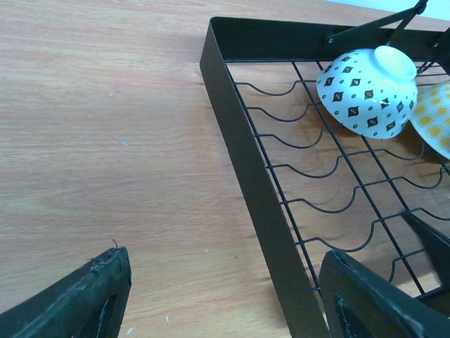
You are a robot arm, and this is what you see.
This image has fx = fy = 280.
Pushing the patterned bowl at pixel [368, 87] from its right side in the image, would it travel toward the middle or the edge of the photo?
The middle.
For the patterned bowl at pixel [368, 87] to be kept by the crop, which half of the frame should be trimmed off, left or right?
Left.
